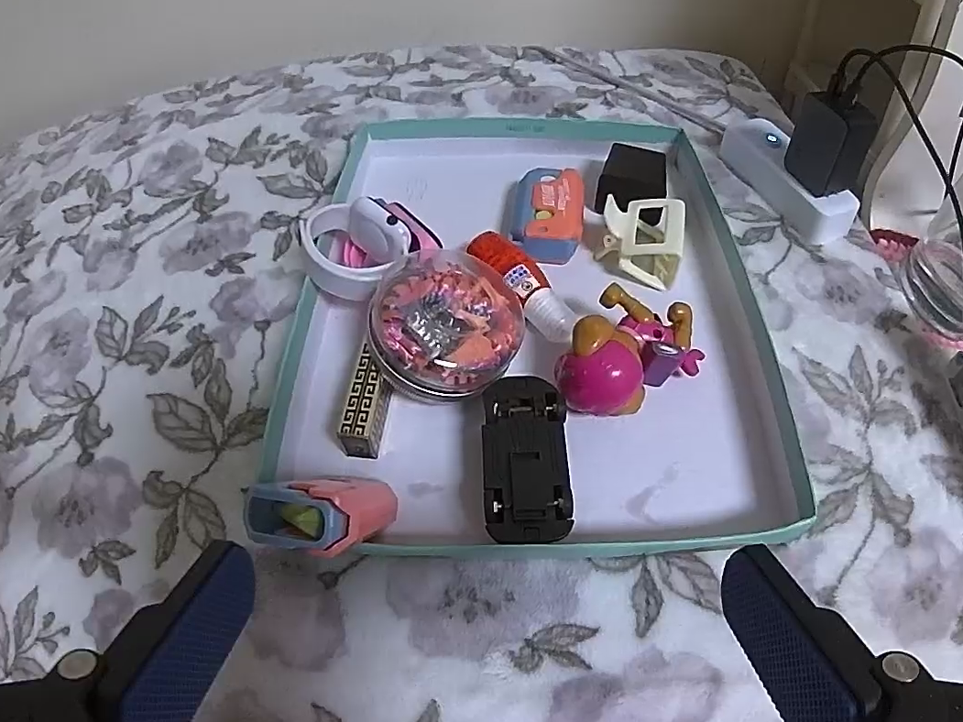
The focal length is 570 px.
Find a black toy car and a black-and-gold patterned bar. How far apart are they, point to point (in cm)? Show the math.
Black toy car: pixel (528, 457), depth ~ 22.0 cm
Black-and-gold patterned bar: pixel (364, 412), depth ~ 24.0 cm
Difference in the image plane ~ 7.1 cm
Depth difference = 24.0 - 22.0 = 2.0 cm
Straight-line distance = sqrt(difference in the image plane**2 + depth difference**2) = sqrt(7.1**2 + 2.0**2) = 7.4 cm
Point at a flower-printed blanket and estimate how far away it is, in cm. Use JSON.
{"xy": [44, 321], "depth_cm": 31.4}
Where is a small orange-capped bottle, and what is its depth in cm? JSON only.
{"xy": [520, 276], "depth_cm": 28.2}
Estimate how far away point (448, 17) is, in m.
0.498
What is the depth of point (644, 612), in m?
0.207
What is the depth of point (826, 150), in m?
0.289
